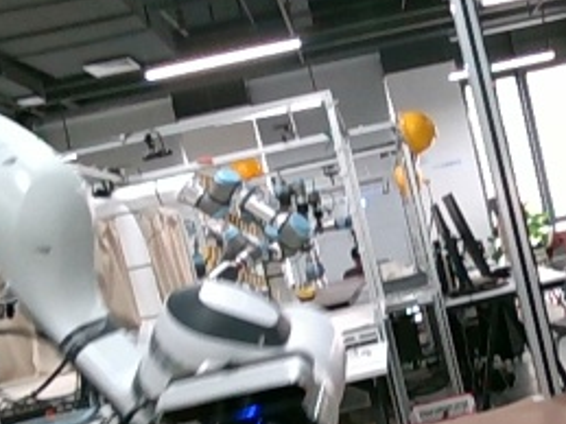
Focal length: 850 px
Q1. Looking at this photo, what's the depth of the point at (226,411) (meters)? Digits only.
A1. 0.612

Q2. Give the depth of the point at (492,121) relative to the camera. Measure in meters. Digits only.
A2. 1.601

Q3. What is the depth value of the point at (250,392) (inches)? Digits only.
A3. 23.7

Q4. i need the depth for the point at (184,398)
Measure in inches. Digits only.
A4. 24.3

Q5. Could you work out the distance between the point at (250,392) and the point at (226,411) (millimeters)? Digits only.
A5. 26

